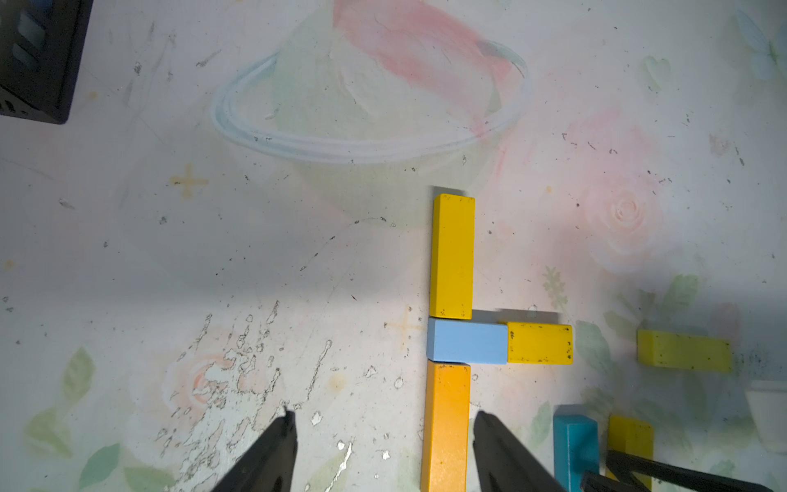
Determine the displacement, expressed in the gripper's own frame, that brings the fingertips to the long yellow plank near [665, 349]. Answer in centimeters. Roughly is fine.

right by 25 centimetres, down by 8 centimetres, forward by 12 centimetres

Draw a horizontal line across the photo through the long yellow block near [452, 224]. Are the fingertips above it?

no

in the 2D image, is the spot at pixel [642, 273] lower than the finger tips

no

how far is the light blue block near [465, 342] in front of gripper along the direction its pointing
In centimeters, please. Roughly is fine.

10 centimetres

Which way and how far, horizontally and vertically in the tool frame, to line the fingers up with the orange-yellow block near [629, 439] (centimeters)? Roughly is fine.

right by 20 centimetres, down by 13 centimetres

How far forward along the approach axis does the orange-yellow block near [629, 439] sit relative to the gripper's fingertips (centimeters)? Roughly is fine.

8 centimetres

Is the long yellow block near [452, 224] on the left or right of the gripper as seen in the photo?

right

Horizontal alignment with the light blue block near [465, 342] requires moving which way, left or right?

right

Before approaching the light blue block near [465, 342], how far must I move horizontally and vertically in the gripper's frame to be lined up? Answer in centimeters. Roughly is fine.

right by 6 centimetres, down by 6 centimetres

